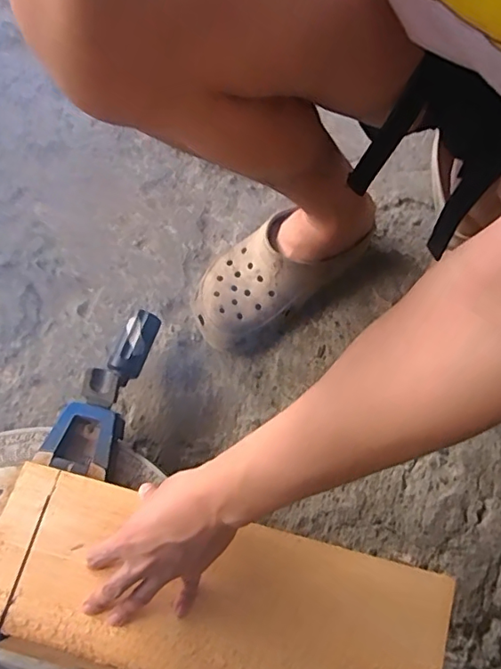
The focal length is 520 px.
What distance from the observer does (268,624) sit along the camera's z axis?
43.7 cm

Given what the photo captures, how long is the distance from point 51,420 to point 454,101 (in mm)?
557

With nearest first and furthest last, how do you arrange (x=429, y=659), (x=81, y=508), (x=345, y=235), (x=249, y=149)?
(x=249, y=149), (x=429, y=659), (x=81, y=508), (x=345, y=235)

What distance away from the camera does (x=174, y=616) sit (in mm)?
439

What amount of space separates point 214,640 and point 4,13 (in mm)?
917

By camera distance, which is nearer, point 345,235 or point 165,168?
point 345,235

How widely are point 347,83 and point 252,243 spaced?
0.288m

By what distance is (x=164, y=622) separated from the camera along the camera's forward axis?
1.439 ft

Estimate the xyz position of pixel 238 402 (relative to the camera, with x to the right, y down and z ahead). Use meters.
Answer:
(-0.015, 0.081, 0.618)

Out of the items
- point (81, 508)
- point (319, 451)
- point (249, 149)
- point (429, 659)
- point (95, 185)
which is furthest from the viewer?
point (95, 185)

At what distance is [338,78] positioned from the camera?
1.166 ft

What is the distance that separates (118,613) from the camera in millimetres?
437

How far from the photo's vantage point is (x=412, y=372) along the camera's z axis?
0.790 ft

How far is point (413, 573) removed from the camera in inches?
17.61

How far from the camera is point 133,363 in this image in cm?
58.4

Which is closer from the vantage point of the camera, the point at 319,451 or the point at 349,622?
the point at 319,451

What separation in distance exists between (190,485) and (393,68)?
336mm

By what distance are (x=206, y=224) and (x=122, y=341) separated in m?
0.212

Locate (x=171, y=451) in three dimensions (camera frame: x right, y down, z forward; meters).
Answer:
(-0.092, 0.136, 0.599)

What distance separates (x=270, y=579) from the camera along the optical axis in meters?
0.451

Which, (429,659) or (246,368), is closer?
(429,659)

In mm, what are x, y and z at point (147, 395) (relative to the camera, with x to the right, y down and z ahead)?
(-123, 74, 625)

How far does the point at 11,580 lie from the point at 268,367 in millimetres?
343
